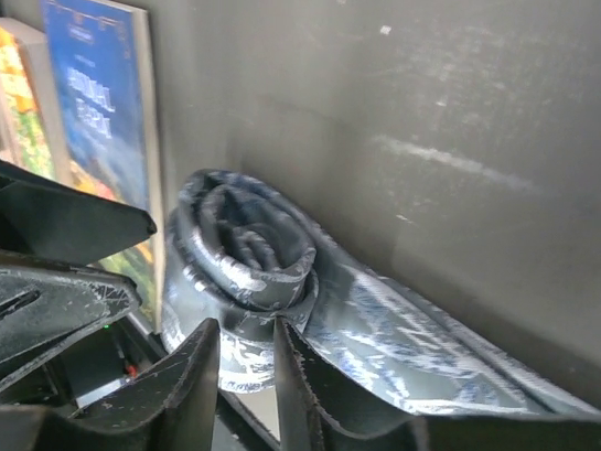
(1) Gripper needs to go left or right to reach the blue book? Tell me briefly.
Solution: Left, that's it.
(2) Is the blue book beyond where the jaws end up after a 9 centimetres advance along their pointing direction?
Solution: Yes.
